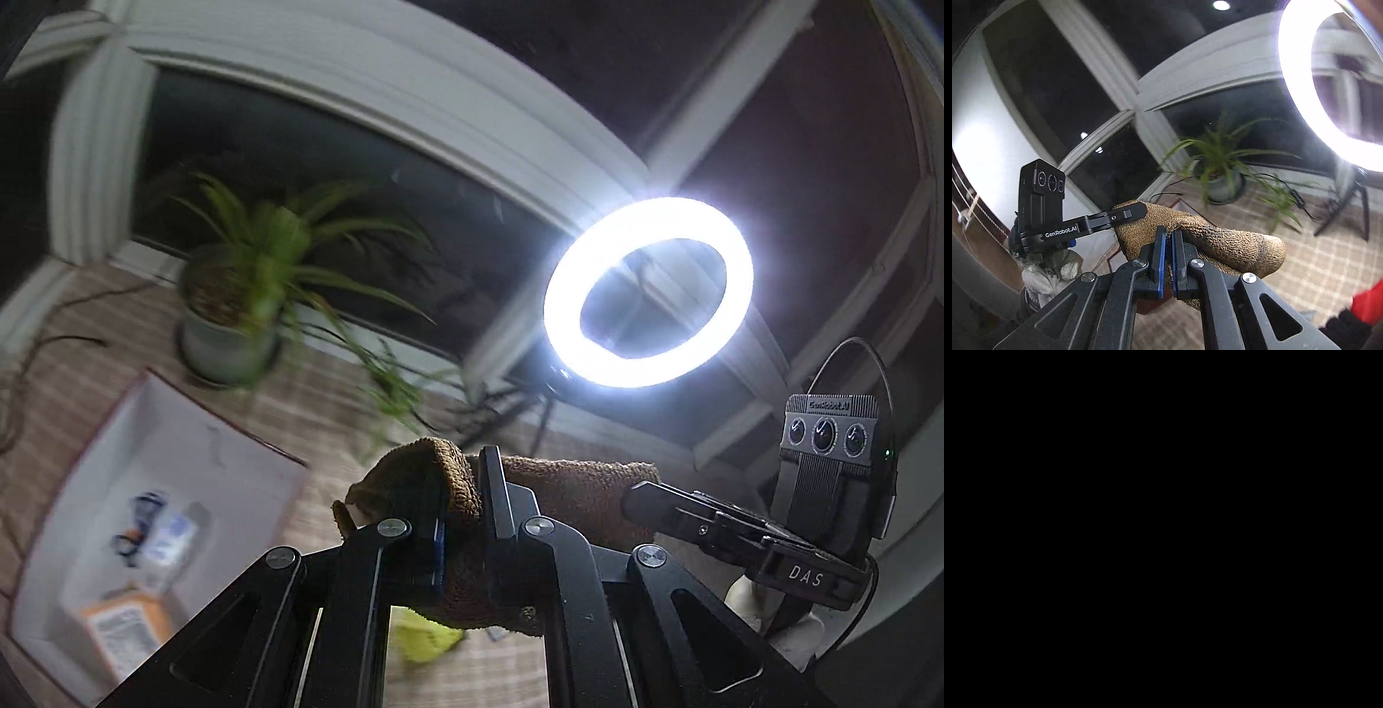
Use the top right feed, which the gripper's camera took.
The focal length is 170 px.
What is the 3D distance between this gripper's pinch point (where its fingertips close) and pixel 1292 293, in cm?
32.4

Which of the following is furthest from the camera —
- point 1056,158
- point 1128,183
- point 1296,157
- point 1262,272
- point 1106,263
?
point 1128,183

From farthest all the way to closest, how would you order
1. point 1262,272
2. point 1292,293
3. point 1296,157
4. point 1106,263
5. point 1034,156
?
point 1106,263, point 1034,156, point 1296,157, point 1292,293, point 1262,272

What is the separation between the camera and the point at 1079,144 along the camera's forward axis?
0.58 meters

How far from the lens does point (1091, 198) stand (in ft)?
2.17

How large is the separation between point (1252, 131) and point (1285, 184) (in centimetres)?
18.7

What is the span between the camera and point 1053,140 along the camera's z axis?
20.49 inches

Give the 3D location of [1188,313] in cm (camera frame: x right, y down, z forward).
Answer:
(4.8, 30.2, 31.1)

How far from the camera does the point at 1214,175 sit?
1.517ft

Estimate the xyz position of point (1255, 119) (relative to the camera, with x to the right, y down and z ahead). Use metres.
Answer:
(0.237, -0.184, 0.380)

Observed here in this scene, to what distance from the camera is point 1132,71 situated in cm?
50.5

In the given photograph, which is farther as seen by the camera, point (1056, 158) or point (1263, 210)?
point (1056, 158)

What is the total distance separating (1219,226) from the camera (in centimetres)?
46.2

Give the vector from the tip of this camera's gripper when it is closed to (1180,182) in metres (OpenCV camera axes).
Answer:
(0.054, -0.056, 0.610)

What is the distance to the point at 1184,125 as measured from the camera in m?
0.63

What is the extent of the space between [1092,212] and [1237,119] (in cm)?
61.5

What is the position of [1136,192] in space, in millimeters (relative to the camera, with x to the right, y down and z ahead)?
(-151, 25, 789)

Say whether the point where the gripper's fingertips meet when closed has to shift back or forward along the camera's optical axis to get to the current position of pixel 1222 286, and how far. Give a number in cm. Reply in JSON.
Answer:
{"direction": "back", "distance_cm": 6.9}

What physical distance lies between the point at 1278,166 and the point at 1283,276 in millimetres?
336

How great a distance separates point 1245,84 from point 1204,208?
40.0 centimetres

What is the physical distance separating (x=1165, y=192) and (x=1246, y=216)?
0.40m

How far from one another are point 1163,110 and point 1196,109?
7.21 inches

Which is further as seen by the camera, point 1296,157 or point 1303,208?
point 1296,157

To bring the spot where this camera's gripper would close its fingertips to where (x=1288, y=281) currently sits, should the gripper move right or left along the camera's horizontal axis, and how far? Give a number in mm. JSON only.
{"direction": "right", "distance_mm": 253}

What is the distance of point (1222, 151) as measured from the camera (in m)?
0.45

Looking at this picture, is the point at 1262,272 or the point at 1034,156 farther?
the point at 1034,156

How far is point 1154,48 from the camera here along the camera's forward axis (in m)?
0.37
